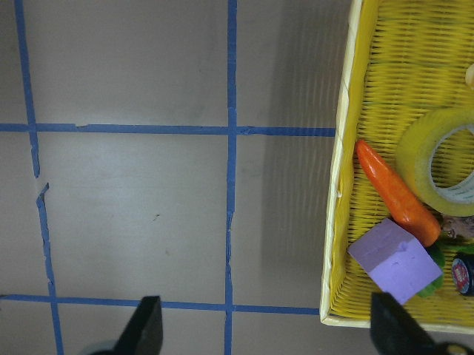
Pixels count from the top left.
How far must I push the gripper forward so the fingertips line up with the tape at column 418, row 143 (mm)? 201 mm more.
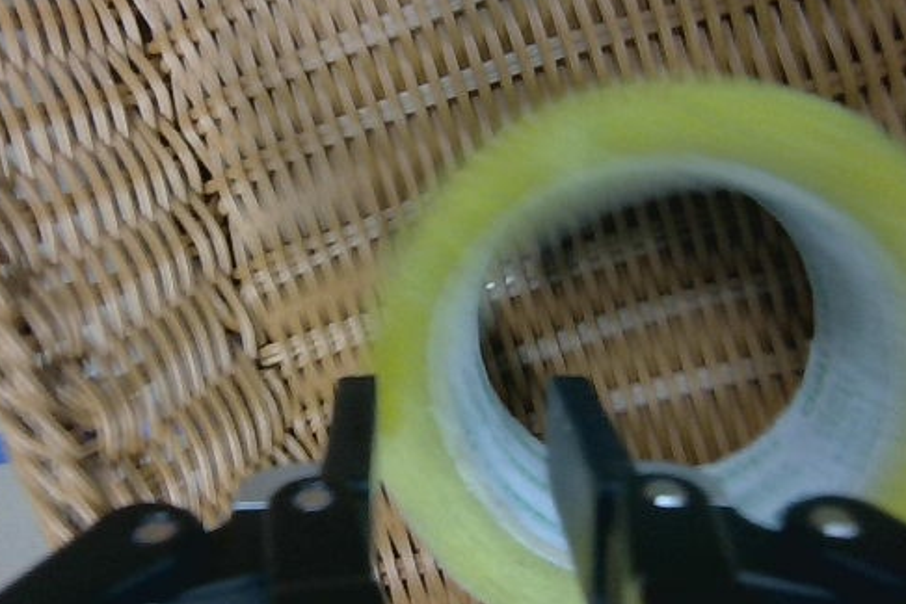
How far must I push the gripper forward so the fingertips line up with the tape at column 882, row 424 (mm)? 10 mm more.
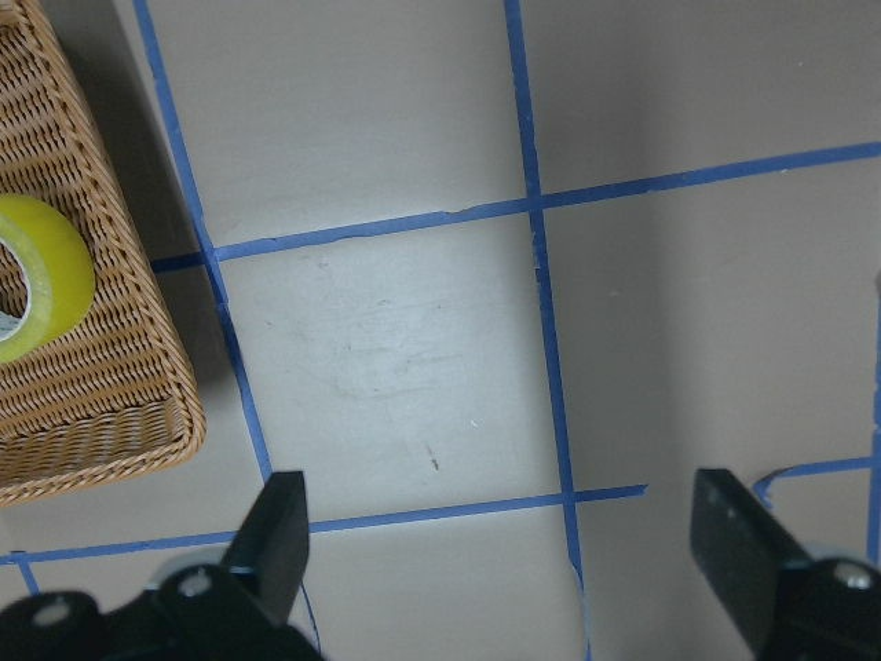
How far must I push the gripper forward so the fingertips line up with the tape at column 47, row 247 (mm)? 267 mm more.
